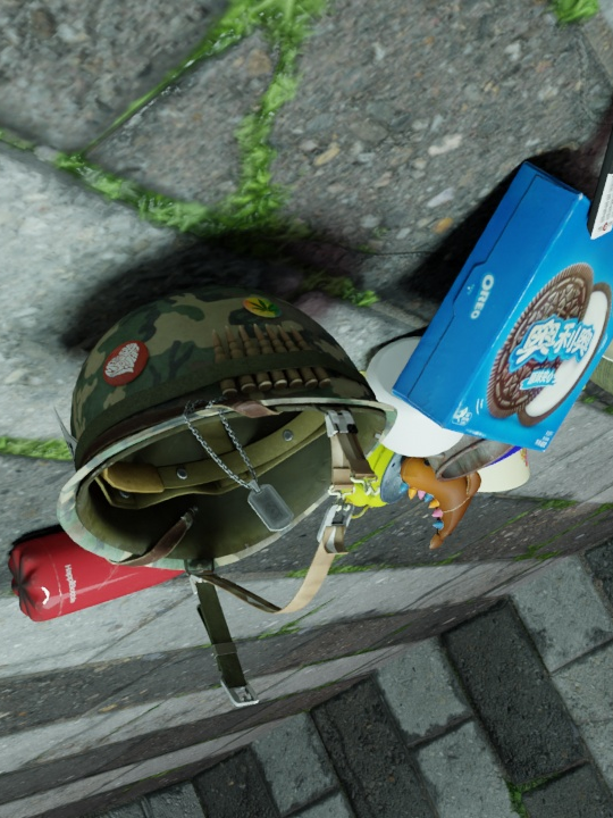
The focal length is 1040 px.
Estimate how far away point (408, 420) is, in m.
0.887
